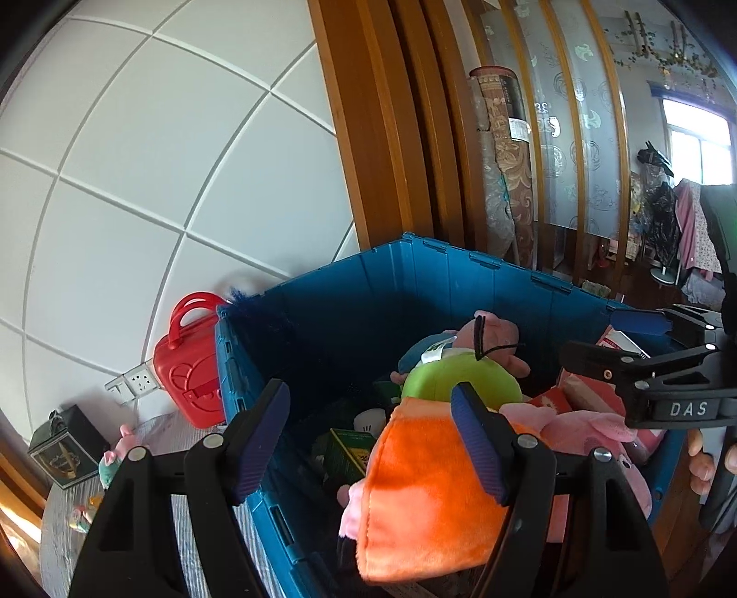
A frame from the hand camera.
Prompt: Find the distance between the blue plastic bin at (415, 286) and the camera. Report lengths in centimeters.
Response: 58.0 centimeters.

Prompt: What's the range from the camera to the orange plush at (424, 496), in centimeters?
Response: It's 10.4 centimeters away.

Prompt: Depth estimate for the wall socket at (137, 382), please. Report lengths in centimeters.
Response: It's about 55.7 centimeters away.

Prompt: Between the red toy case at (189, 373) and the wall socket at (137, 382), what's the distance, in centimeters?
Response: They're about 25.8 centimeters apart.

